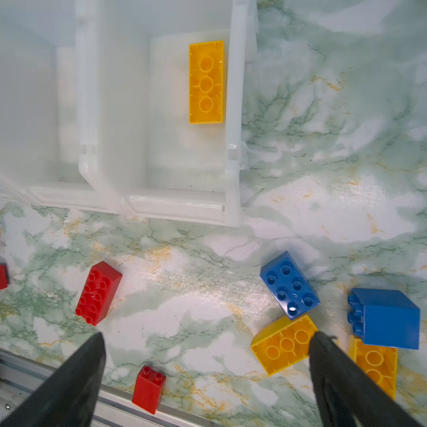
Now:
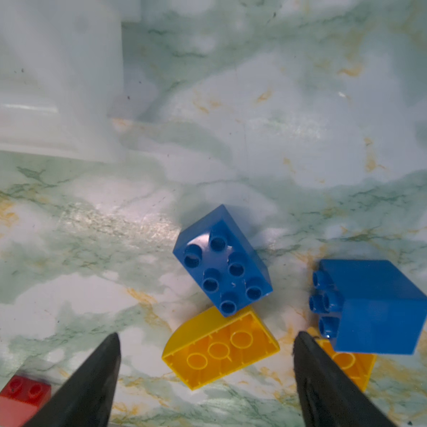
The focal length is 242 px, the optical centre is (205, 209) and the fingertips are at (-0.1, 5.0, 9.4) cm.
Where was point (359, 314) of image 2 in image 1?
[375, 316]
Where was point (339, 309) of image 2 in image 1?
[362, 313]
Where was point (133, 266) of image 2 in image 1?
[232, 287]
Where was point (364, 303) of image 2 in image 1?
[377, 308]
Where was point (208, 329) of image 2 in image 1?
[280, 327]
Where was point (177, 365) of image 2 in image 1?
[260, 354]
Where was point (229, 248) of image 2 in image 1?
[292, 273]
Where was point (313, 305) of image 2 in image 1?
[349, 318]
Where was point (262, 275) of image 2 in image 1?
[313, 292]
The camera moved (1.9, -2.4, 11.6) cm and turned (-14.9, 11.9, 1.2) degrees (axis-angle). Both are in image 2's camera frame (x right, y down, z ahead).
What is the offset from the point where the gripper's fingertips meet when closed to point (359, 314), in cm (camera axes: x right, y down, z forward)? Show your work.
Match in image 1: (375, 316)
Lens distortion: small
Corrected for the turn = (375, 316) rotated by (14.9, -11.9, -1.2) degrees = (301, 237)
Shift in y = 237 - 314 = -77 px
Pixels from centre = 237 - 209 = 28 px
Depth = (focal length · move down - pixels from centre · move ahead) / shift = (242 · (-2.4) - 28 · 11.6) / (-77) = (-580.8 - 324.8) / (-77) = -905.6 / (-77) = 11.8 cm
Right of the camera ≈ 7.5 cm
Down from the camera ≈ 4.8 cm
Offset = (right, down, depth) - fingertips = (7.5, 4.8, 11.8) - (-0.1, 5.0, 9.4) = (7.6, -0.2, 2.4) cm
Between the fingers? no
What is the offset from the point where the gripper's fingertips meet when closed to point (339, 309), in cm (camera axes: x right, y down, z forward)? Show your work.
Match in image 1: (362, 313)
Lens distortion: small
Corrected for the turn = (362, 313) rotated by (14.9, -11.9, -1.2) degrees = (292, 236)
Shift in y = 236 - 309 = -73 px
Pixels from centre = 236 - 209 = 27 px
Depth = (focal length · move down - pixels from centre · move ahead) / shift = (242 · (-2.4) - 27 · 11.6) / (-73) = (-580.8 - 313.2) / (-73) = -894 / (-73) = 12.2 cm
Right of the camera ≈ 6.7 cm
Down from the camera ≈ 4.7 cm
Offset = (right, down, depth) - fingertips = (6.7, 4.7, 12.2) - (-0.1, 5.0, 9.4) = (6.8, -0.3, 2.8) cm
Between the fingers? no
